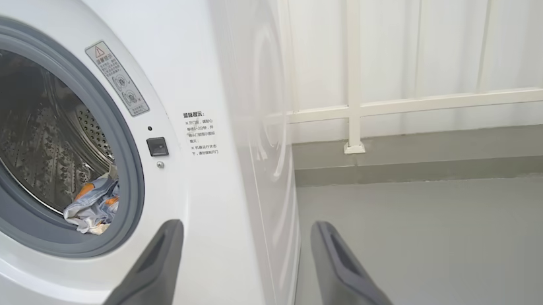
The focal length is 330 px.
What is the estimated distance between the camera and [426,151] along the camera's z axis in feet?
3.786

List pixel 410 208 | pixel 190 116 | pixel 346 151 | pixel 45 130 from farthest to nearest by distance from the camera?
pixel 346 151, pixel 410 208, pixel 45 130, pixel 190 116

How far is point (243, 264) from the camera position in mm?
376

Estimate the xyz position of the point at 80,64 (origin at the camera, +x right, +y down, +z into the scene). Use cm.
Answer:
(-19.7, -9.2, 33.1)

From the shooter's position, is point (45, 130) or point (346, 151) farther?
point (346, 151)

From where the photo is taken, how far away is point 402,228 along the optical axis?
2.925ft

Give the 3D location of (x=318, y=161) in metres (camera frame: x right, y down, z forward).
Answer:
(0.162, 0.034, 1.193)

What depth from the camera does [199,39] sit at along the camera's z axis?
290 mm

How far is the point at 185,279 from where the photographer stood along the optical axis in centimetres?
40.0

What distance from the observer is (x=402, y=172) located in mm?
1111

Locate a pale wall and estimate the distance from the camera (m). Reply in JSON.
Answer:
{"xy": [476, 20], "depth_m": 1.071}

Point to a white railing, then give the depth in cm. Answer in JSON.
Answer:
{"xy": [410, 99], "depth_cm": 117.0}

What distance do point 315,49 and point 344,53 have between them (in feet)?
0.310

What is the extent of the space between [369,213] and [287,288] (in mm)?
492

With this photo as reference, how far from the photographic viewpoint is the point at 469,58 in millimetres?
1111

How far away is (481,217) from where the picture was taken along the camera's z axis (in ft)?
2.938

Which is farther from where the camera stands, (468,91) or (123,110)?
(468,91)

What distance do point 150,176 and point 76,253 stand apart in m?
0.207

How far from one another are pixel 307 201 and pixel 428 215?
352mm
